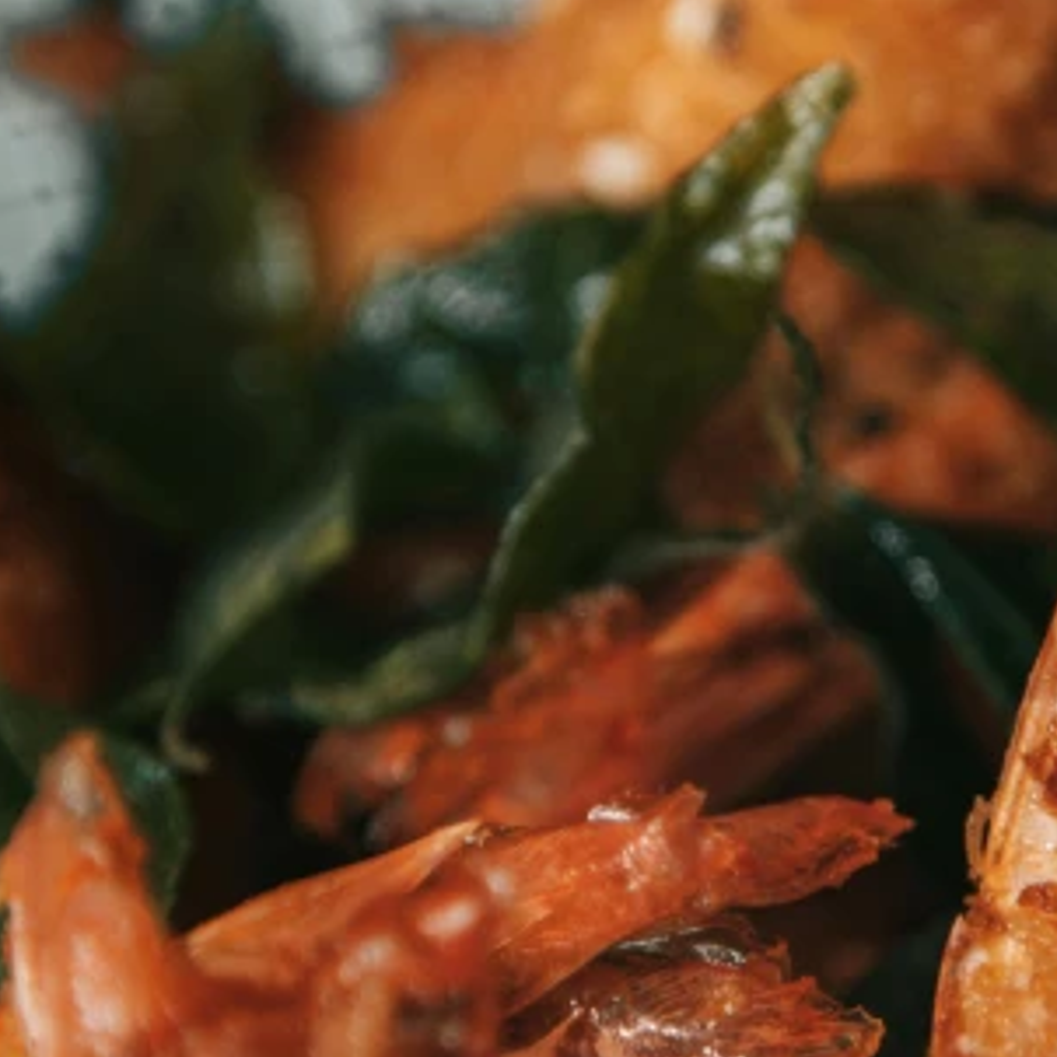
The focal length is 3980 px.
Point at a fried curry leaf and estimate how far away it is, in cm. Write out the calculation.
Location: (607, 386)
Edge pixels: (355, 722), (838, 71)
Span in the image = sqrt((838 - 355)**2 + (722 - 71)**2) = 811 px
Real span ~ 5.1 cm
Distance = focal length * real span / span in the image = 3980 * 5.1 / 811 = 25.0 cm
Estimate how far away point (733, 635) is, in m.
0.240
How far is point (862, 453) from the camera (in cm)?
27.0
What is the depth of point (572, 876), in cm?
19.1
